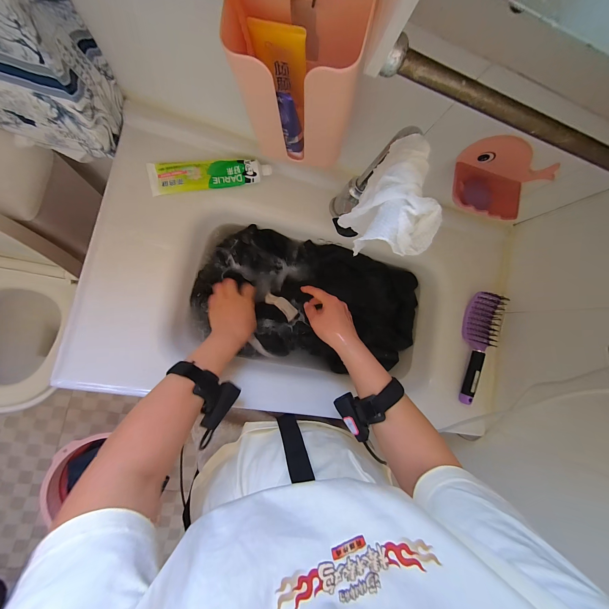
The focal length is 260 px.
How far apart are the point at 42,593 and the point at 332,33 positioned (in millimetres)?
529

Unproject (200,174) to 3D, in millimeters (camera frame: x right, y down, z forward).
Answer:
(-183, -229, 452)

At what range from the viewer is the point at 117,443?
0.262m

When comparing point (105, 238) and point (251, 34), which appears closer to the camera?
point (251, 34)

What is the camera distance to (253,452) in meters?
0.412

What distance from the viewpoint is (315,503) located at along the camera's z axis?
0.275 meters

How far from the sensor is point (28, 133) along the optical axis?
40.1 cm

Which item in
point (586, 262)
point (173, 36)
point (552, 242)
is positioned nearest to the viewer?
point (173, 36)

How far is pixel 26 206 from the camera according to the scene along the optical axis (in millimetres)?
533

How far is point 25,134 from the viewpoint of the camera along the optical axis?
1.320ft

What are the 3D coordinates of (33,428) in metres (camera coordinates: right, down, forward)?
(-1.099, 0.502, 1.044)

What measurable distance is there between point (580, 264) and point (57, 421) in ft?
5.836

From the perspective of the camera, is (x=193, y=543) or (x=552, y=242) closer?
(x=193, y=543)

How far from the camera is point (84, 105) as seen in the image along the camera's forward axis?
352mm

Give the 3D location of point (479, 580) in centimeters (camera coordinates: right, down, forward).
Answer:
(12.6, 19.8, 18.5)

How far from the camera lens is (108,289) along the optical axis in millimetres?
425

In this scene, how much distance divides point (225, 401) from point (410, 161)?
0.390 metres

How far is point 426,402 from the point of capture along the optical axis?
0.546 m

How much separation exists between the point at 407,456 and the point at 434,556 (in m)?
0.122

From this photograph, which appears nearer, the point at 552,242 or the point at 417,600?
the point at 417,600

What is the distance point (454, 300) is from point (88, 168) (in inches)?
36.17

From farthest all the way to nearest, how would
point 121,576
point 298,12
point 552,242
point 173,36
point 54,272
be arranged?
point 54,272 > point 552,242 > point 173,36 > point 298,12 > point 121,576

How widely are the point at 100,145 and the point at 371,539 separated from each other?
62.9 cm
